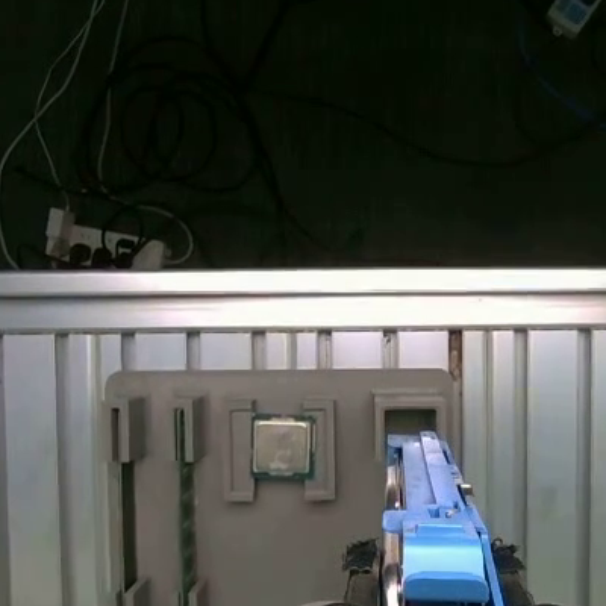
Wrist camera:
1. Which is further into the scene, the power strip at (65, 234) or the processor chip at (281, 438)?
The power strip
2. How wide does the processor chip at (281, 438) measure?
3.3 centimeters
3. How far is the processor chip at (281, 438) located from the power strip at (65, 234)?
102.1 centimeters
